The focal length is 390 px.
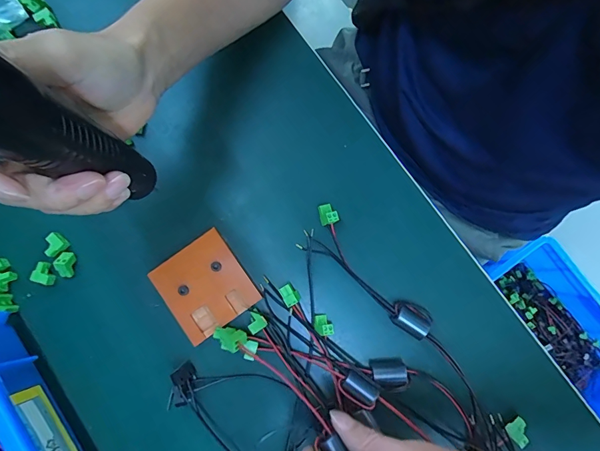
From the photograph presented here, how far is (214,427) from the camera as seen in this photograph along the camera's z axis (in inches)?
13.55

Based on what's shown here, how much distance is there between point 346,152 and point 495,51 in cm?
18.5

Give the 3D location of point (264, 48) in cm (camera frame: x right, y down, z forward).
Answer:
(-3.4, -16.9, 37.6)

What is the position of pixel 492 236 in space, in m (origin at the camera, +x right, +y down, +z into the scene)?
(0.233, 0.013, 0.477)

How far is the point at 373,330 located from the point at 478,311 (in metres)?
0.145

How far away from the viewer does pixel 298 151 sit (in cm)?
41.5

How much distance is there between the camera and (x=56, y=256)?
352 mm

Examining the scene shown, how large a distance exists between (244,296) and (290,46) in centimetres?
24.5

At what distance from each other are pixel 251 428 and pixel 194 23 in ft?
1.088

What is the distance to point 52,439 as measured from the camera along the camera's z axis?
1.006ft

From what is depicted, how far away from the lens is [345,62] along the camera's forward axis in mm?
495

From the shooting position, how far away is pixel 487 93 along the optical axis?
30.2 cm

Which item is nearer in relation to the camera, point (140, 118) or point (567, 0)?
point (567, 0)

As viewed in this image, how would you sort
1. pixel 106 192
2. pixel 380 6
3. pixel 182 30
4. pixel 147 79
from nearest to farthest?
pixel 106 192
pixel 147 79
pixel 182 30
pixel 380 6

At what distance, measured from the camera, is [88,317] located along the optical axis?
360 millimetres

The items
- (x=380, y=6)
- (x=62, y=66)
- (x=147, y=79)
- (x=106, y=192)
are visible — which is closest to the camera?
(x=62, y=66)

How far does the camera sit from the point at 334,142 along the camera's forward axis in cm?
42.4

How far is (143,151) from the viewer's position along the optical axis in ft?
1.179

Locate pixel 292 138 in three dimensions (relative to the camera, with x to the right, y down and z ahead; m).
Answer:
(-0.008, -0.091, 0.411)

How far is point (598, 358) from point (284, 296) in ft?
3.203

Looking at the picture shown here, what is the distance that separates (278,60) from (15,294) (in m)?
0.329

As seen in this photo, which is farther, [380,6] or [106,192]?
[380,6]

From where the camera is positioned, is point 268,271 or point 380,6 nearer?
point 268,271
